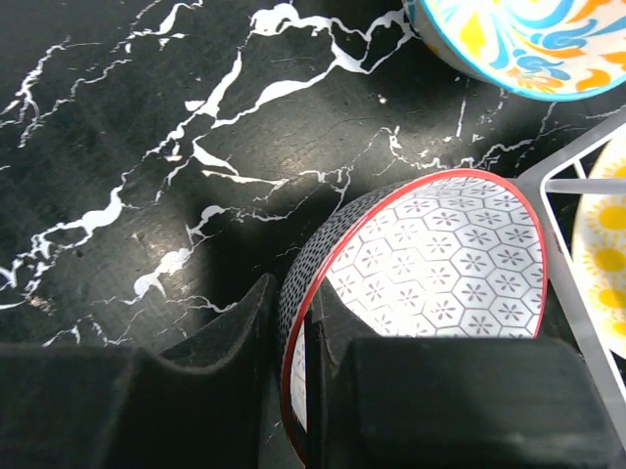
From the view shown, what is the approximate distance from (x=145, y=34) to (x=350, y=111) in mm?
90

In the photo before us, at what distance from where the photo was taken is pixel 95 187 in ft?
0.509

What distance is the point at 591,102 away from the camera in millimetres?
200

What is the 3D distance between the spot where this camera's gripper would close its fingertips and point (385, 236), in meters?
0.046

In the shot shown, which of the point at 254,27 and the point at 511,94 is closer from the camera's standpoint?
the point at 254,27

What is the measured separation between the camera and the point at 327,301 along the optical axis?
11.0 centimetres

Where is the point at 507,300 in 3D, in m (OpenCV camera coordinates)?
(0.080, 0.026, 0.159)

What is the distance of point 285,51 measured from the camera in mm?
163

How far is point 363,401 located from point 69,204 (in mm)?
160

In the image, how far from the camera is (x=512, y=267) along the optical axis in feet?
0.501

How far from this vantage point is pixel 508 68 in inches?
6.40

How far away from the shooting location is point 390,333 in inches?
6.94

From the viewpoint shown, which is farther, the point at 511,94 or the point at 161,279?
the point at 511,94

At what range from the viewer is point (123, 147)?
155 millimetres

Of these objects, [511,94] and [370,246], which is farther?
[511,94]

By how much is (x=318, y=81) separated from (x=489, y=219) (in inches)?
3.63

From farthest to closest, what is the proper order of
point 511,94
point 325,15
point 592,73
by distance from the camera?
point 511,94 > point 325,15 > point 592,73

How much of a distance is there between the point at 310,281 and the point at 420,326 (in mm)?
86

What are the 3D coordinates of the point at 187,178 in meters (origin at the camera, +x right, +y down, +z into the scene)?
(-0.054, -0.025, 0.163)

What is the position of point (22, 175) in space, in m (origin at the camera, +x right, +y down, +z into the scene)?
(-0.114, -0.025, 0.149)

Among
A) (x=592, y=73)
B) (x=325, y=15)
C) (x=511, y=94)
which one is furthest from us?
(x=511, y=94)

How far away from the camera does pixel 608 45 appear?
14.9 cm

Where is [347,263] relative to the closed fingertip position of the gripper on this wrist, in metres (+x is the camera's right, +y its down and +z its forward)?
(0.023, -0.006, 0.019)

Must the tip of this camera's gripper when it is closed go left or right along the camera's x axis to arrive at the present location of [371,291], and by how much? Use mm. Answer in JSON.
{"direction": "right", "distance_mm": 34}

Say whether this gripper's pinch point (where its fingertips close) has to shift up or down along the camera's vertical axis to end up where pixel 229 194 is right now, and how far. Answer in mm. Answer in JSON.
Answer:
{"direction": "up", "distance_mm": 36}

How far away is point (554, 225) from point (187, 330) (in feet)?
0.503

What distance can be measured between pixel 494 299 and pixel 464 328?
0.019 m
